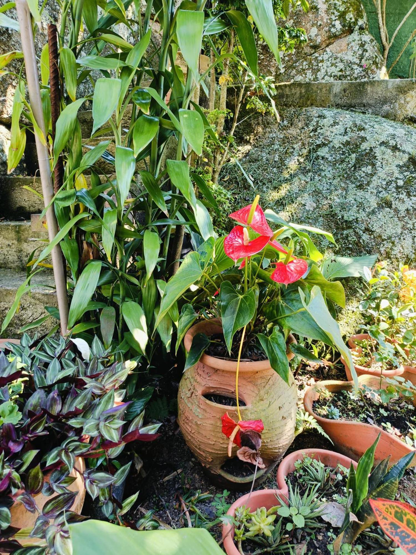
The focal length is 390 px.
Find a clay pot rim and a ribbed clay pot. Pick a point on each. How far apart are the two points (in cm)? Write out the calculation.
Clay pot rim: pixel (225, 361), depth: about 98.8 cm
Ribbed clay pot: pixel (255, 399), depth: about 101.8 cm
Difference in the image plane: about 13.4 cm
Depth difference = 101.8 - 98.8 = 3.0 cm
Distance = sqrt(difference in the image plane^2 + depth difference^2) = sqrt(13.4^2 + 3.0^2) = 13.7 cm
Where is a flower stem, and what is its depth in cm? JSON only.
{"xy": [237, 371], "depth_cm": 93.5}
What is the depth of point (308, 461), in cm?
101.9
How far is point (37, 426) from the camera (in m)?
0.73
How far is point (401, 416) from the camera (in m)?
1.38
